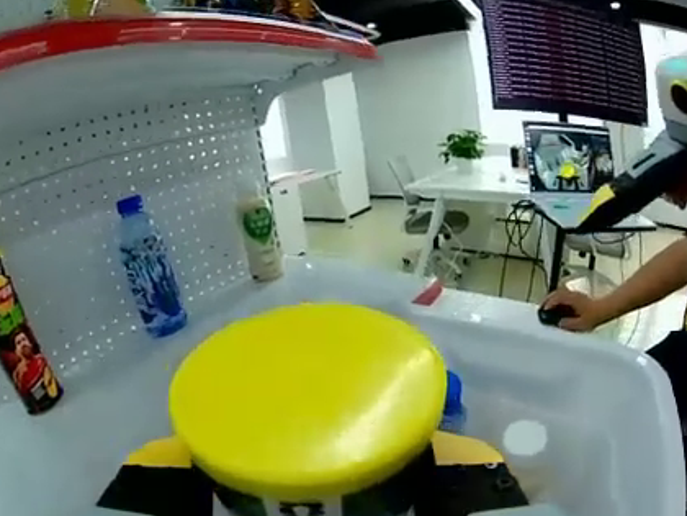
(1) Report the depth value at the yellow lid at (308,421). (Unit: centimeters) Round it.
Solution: 7
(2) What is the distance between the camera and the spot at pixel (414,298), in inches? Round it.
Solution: 19
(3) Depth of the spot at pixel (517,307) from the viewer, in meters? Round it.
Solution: 0.72
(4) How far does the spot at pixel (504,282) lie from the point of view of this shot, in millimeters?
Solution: 2448
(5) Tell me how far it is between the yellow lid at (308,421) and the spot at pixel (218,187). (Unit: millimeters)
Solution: 612
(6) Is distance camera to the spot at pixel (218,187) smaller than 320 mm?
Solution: nope
